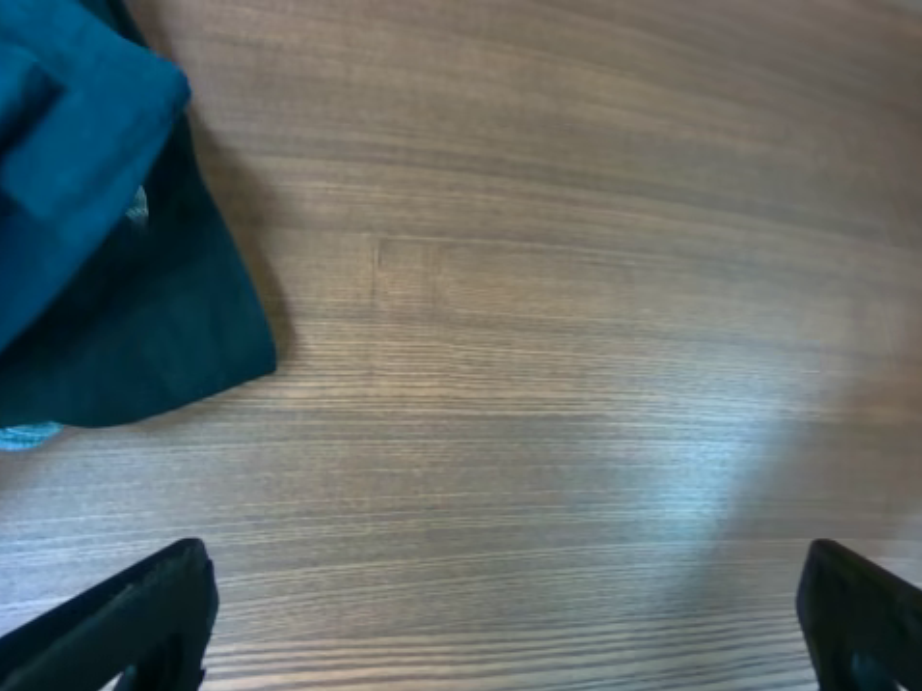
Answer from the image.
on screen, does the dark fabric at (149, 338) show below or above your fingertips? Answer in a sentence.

The dark fabric at (149, 338) appears above the fingertips in the photo.

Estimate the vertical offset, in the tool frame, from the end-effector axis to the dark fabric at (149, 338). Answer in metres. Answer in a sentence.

In the end effector's frame, the vertical correction needed to align with the dark fabric at (149, 338) is 0.046 metres down.

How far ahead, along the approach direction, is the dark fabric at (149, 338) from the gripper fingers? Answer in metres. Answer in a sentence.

Along where the gripper points, the separation between its tips and the dark fabric at (149, 338) is 0.180 metres.

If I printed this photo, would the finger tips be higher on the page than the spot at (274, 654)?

Yes.

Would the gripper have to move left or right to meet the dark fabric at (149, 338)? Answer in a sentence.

In the photo, the dark fabric at (149, 338) is found to the left of the gripper.

